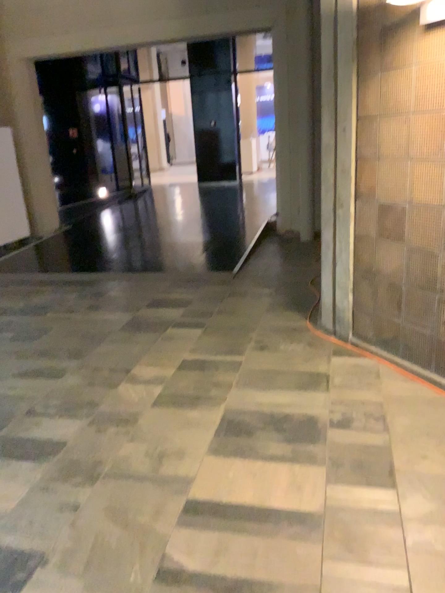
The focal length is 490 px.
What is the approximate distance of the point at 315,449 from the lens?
8.14 feet

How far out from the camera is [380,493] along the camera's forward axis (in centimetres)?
213

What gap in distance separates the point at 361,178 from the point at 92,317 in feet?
8.53

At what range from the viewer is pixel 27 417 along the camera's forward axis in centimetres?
291

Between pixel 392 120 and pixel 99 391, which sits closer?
pixel 392 120

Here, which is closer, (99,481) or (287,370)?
(99,481)

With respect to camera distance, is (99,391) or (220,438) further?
(99,391)

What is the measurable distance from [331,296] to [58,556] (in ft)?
8.25

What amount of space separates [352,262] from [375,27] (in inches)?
56.3

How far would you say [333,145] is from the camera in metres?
3.40

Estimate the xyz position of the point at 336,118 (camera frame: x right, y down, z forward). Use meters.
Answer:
(0.76, -1.14, 3.29)

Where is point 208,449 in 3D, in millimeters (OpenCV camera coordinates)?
(-66, 810, 2512)

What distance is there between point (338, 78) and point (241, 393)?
2.12 m

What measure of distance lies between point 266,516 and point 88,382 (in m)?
1.68

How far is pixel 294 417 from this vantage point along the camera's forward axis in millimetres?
2781

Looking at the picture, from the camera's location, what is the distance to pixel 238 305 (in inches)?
185

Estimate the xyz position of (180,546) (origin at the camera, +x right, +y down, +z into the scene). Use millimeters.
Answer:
(-160, 1007, 1939)

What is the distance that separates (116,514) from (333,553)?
93cm

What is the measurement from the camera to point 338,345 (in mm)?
3557

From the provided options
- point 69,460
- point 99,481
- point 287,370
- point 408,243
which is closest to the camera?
point 99,481

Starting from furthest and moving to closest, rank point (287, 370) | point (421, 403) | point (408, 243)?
point (287, 370) → point (408, 243) → point (421, 403)

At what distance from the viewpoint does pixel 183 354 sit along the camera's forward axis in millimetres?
3607

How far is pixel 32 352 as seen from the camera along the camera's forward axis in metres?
3.84
